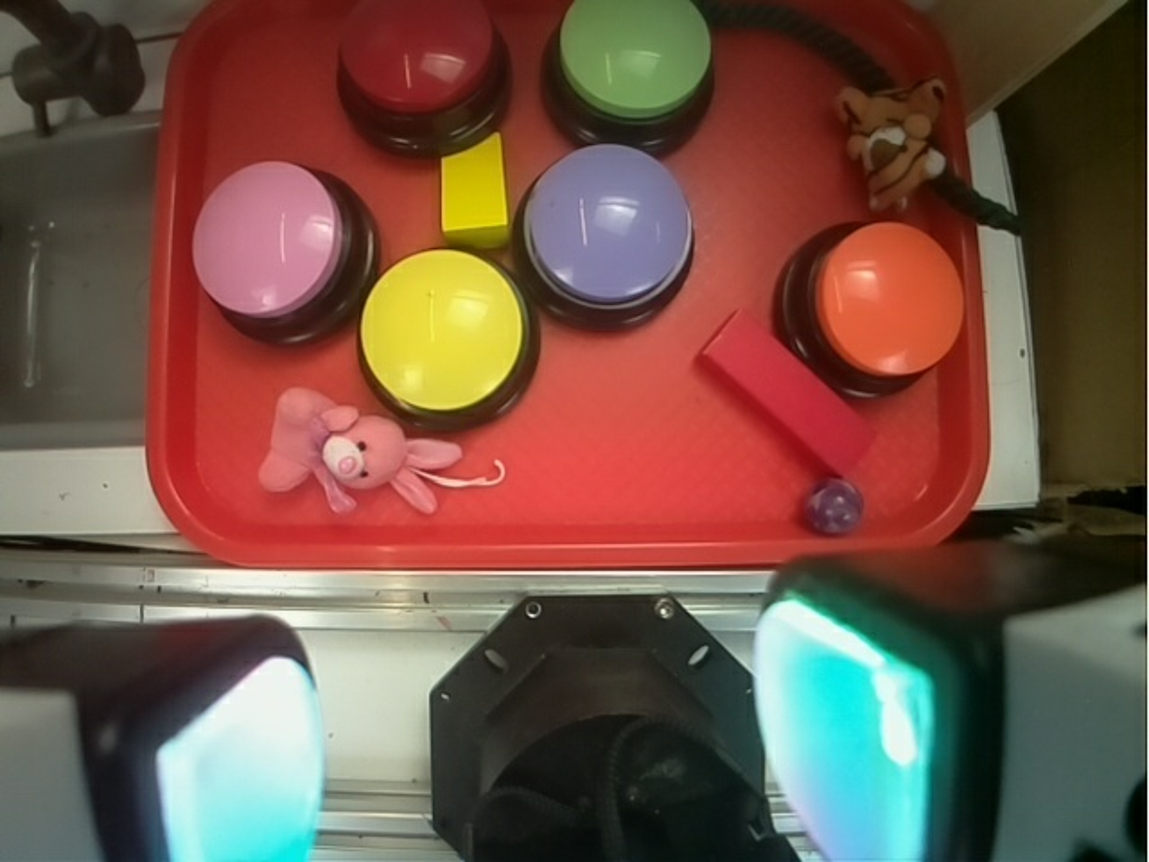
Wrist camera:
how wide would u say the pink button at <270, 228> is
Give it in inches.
~2.7in
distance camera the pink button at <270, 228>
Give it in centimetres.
~25.1cm
